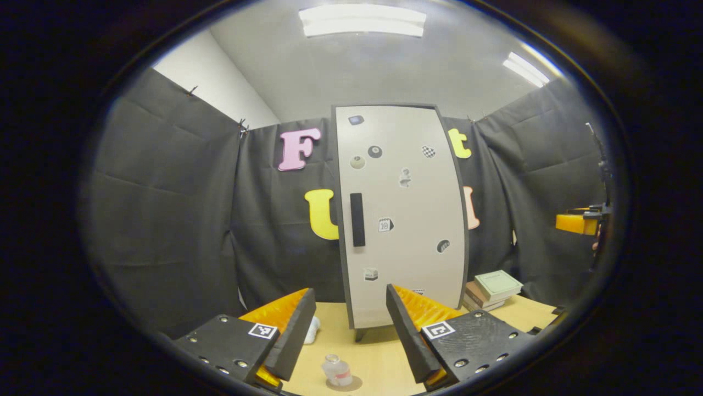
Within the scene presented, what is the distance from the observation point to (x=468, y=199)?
0.999 meters

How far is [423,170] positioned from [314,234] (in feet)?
2.442

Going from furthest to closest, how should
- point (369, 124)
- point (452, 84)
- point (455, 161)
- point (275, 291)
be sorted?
point (452, 84) → point (275, 291) → point (369, 124) → point (455, 161)

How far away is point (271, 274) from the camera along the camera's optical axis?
3.188 feet

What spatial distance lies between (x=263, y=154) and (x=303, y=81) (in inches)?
70.80

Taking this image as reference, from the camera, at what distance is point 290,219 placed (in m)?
1.028

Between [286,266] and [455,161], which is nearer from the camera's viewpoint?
[455,161]

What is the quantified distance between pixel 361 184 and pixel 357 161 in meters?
0.086

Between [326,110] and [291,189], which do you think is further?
[326,110]

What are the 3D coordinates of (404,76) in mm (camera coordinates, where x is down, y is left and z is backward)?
(-1977, -763, -1800)

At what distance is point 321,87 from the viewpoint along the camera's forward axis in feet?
7.007

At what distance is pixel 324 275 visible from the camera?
38.10 inches

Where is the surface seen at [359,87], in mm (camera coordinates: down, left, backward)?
(-1937, -138, -2132)

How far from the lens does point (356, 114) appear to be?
573 millimetres

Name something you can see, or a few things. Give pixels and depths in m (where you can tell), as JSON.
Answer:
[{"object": "round coaster", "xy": [353, 385]}, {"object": "cabinet door", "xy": [403, 220], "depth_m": 0.493}, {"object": "handle", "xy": [357, 219], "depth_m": 0.481}]

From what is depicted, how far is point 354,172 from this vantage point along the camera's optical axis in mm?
527

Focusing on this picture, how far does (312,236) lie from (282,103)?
269.9 centimetres

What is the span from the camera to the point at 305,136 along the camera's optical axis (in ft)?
3.870
